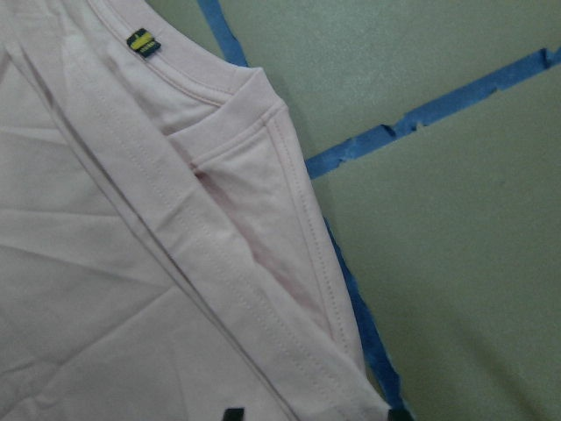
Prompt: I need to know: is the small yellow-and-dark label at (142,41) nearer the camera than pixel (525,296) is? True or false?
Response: False.

